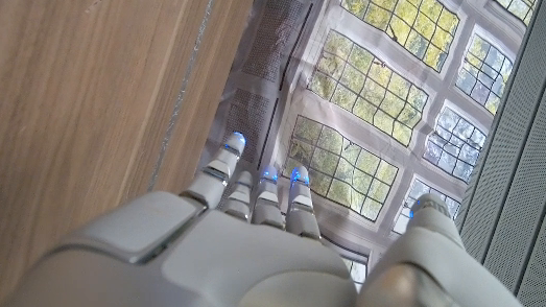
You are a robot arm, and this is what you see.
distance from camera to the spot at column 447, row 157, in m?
0.682 m
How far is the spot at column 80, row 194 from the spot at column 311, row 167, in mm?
461 mm
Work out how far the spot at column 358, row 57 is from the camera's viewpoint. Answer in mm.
610 mm
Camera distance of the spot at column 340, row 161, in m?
0.590 m
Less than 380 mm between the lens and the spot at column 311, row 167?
no
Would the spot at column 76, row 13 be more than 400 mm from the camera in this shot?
no
